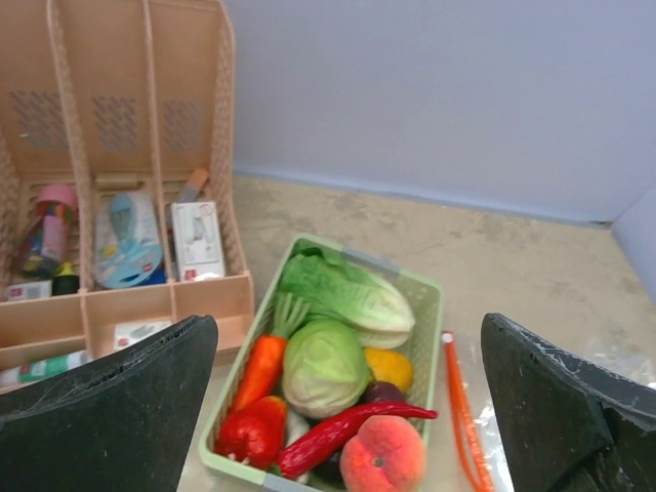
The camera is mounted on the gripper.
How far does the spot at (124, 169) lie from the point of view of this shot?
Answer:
65.1 cm.
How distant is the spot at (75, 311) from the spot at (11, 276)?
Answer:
11.8 cm.
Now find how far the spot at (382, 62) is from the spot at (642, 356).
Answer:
63.7 cm.
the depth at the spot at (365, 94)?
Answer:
65.5 cm.
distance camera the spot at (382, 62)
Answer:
61.6 cm.
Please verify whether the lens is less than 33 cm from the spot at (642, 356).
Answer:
No.
